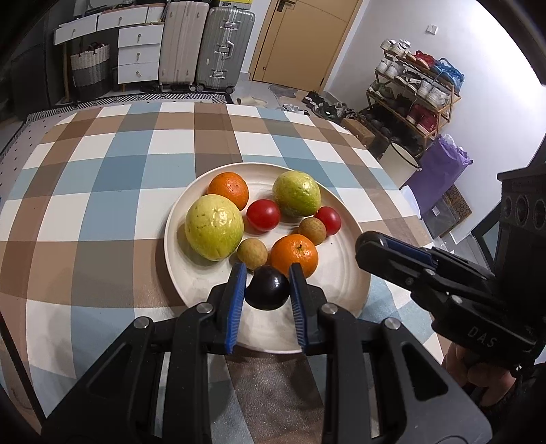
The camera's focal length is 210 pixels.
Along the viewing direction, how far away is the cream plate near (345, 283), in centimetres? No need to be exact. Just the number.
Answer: 19
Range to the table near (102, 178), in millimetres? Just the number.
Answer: 191
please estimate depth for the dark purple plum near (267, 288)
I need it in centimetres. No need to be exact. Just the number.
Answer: 11
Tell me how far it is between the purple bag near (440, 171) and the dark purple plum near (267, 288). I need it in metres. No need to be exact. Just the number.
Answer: 1.36
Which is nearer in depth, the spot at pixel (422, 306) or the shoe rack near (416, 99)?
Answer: spot at pixel (422, 306)
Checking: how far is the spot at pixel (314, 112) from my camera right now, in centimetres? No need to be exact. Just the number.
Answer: 164
